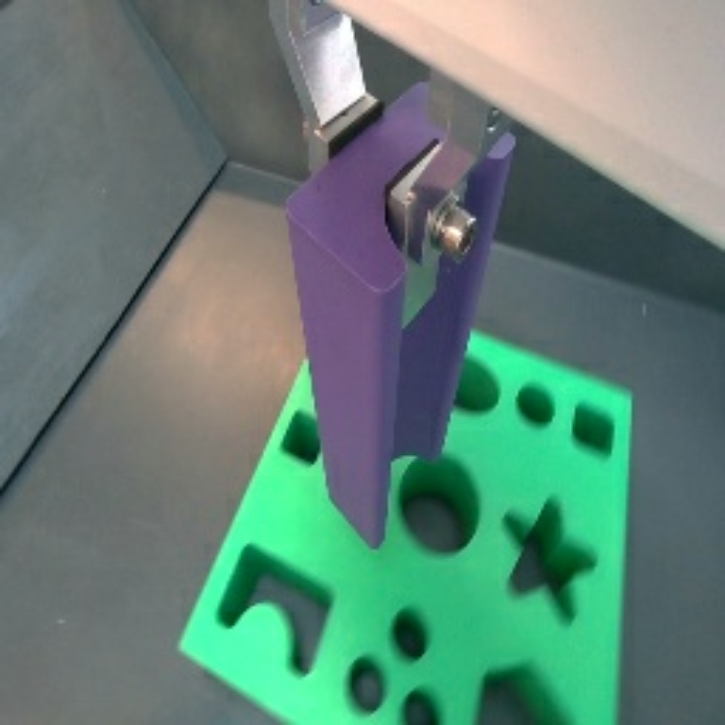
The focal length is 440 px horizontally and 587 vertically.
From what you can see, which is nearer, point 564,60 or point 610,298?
point 564,60

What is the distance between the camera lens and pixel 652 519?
0.32 metres

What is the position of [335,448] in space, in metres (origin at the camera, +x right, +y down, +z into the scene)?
(-0.008, 0.027, 0.182)

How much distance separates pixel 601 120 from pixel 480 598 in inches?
9.20

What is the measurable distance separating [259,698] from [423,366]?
16.6 cm

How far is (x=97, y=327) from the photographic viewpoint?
0.40 meters

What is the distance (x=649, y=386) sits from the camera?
1.220 feet

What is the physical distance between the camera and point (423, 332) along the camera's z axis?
17.3 cm

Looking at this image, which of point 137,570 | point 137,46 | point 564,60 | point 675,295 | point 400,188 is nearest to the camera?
point 564,60

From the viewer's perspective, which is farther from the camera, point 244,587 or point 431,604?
point 244,587

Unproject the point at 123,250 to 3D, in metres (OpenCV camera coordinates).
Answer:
(-0.225, -0.082, 0.427)

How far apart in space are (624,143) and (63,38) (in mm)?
525

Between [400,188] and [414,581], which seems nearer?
[400,188]

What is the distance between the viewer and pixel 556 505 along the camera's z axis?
0.28 meters

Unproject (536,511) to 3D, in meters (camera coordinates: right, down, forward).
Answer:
(0.115, 0.071, 0.277)

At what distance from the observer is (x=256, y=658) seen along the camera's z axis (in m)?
0.25

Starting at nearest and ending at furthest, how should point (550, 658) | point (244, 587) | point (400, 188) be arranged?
point (400, 188)
point (550, 658)
point (244, 587)

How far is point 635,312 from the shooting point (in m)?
0.41

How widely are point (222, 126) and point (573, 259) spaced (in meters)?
0.39

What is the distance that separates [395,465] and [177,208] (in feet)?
1.08

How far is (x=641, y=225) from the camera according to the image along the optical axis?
15.33 inches

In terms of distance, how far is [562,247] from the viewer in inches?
16.83

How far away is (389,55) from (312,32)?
314mm
